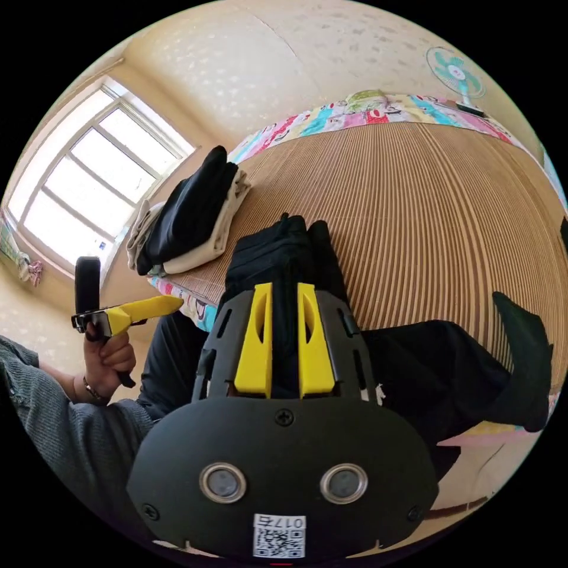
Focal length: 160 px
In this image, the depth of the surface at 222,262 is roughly 0.39m.
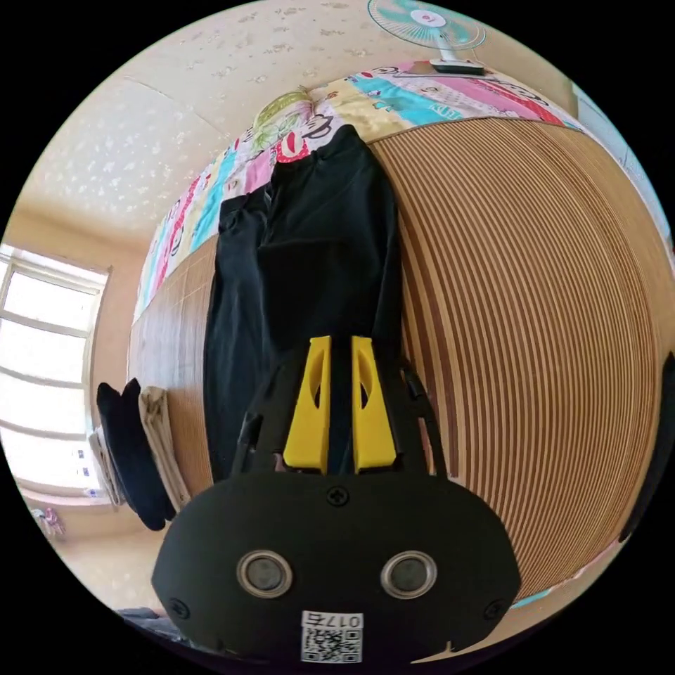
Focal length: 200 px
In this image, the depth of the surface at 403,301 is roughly 0.18m.
